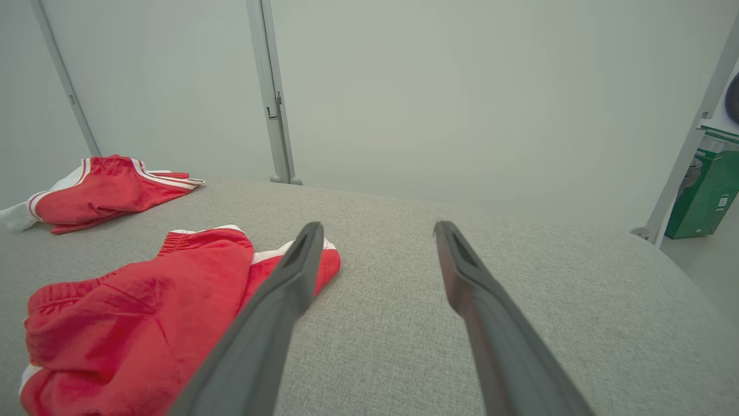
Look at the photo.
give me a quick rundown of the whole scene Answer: Two red garments with white trim lie crumpled on the left side of a grey speckled surface, and the right side of it is clear. Pale panels with grey metal posts stand behind it, and a green box is partly visible at the far right. Two grey gripper fingers reach in from the bottom, open with nothing between them.
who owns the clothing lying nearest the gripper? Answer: Can't tell who owns it from the photo.
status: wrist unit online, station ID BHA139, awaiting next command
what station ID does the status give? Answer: The station ID is BHA139.
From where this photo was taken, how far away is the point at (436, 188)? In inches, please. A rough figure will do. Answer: 29
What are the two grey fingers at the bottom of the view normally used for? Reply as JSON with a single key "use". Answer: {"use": "gripping and holding objects"}
